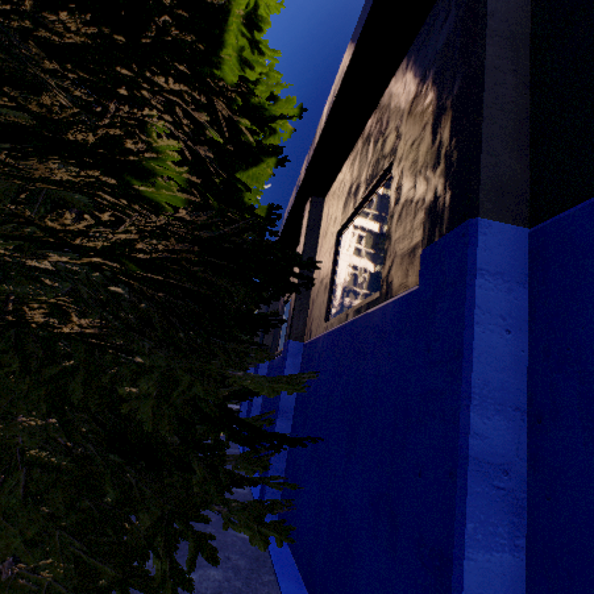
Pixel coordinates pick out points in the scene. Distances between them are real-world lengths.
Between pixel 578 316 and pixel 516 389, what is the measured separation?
0.71m

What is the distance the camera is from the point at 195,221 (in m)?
3.31

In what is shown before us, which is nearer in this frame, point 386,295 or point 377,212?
point 386,295

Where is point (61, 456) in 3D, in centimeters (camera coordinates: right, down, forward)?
(-242, 162, 431)

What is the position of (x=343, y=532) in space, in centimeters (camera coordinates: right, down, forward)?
(70, 361, 671)

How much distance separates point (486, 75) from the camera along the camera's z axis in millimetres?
3868

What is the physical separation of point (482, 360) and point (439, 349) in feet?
1.50

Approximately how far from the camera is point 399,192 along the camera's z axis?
696 cm

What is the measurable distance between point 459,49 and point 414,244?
2.44 meters

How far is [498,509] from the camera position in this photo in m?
3.09

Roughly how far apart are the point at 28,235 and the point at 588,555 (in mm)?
3920

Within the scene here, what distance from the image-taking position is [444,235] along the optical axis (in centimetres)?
399

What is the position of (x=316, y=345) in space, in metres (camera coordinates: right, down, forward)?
(0.51, 1.25, 11.24)

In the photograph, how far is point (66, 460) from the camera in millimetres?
4318

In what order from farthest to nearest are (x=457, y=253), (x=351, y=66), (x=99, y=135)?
(x=351, y=66)
(x=457, y=253)
(x=99, y=135)

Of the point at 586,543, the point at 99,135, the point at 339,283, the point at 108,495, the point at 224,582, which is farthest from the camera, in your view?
the point at 339,283

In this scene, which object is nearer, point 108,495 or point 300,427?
point 108,495

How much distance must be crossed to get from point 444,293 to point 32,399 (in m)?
4.20

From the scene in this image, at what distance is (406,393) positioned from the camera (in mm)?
5380

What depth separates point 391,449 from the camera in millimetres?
5504

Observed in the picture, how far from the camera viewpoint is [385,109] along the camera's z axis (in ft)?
28.9

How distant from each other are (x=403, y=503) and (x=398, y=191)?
4855mm

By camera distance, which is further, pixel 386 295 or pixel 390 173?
pixel 390 173
